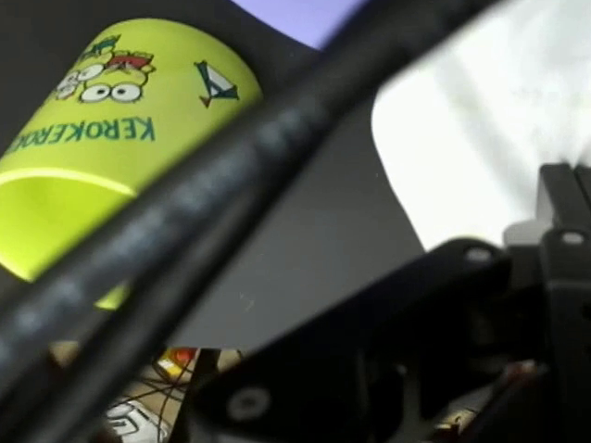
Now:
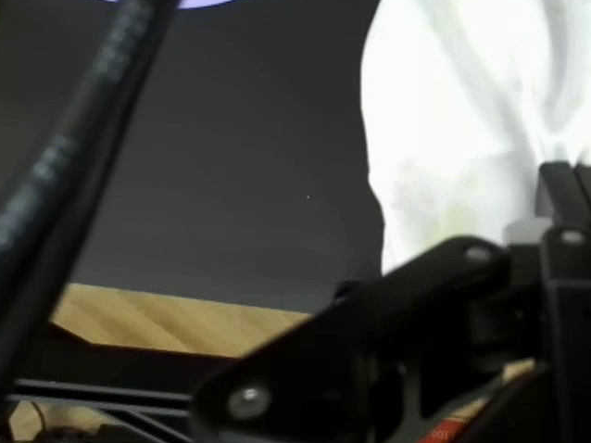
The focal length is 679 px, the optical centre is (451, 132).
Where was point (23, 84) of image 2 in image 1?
[298, 177]
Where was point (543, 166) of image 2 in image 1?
moved
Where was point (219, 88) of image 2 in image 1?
hidden
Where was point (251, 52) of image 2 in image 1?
out of view
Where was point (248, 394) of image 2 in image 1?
on the gripper
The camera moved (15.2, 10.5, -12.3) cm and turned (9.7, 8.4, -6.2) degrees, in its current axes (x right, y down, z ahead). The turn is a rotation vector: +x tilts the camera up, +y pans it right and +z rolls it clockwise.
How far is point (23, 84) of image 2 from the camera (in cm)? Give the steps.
In image 1: (298, 177)
Lens distortion: small
Corrected for the turn = (298, 177) rotated by (-9.7, -8.4, 6.2) degrees = (173, 276)
Shift in y = 276 − 84 = 192 px
Pixels from centre = 276 − 132 = 144 px
Depth = (focal length × move down − pixels from centre × move ahead) / shift = (679 × 10.5 − 144 × (-12.3)) / 192 = (7129.5 − (-1771.2)) / 192 = 8900.7 / 192 = 46.4 cm
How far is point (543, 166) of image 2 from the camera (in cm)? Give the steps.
In image 1: it moved, so can't triangulate
Depth by eye ≈ 16.6 cm
